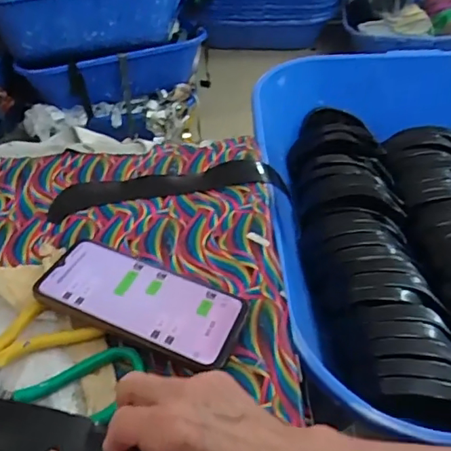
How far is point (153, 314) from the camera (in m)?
0.410
